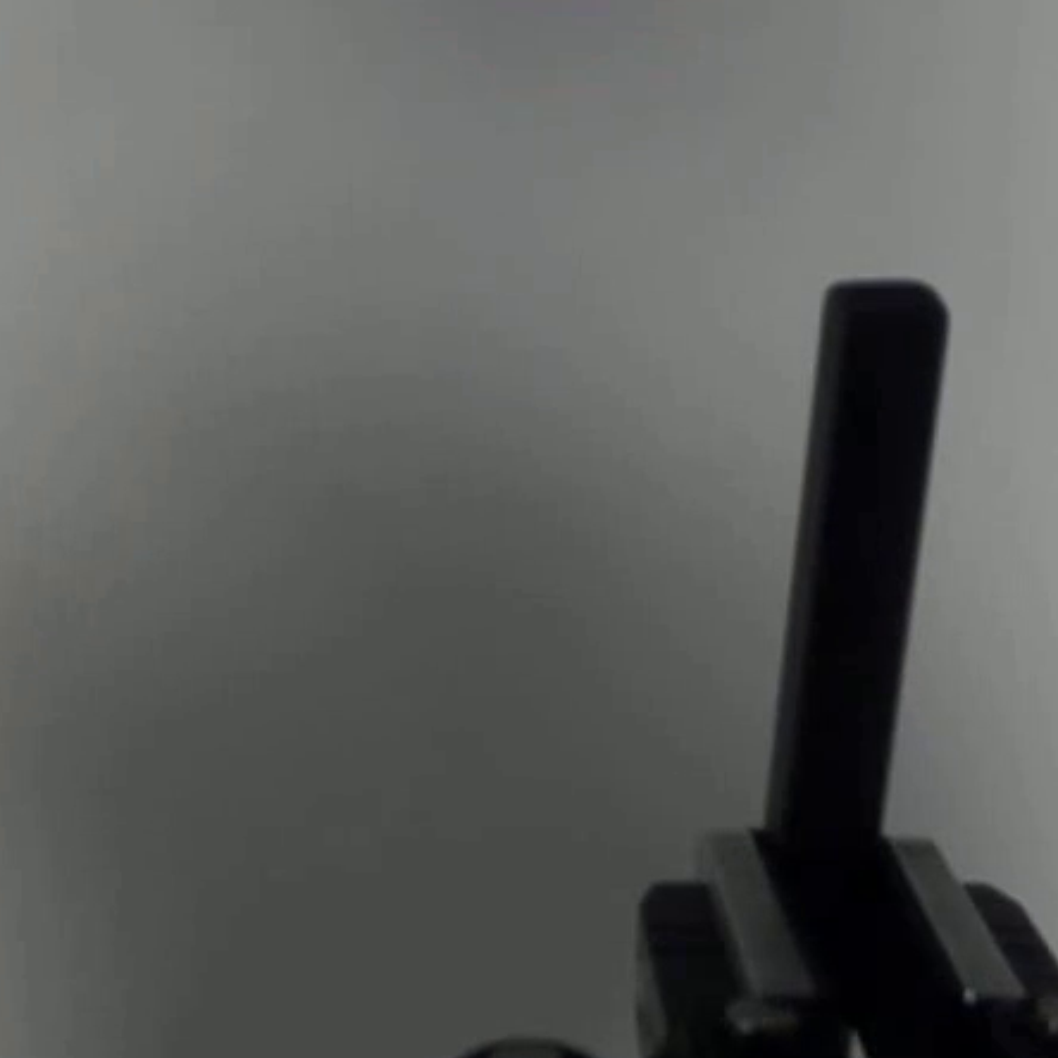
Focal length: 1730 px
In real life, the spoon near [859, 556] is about 0.055 m long.
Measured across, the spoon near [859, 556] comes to 0.011 m.
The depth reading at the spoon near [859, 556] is 0.157 m.
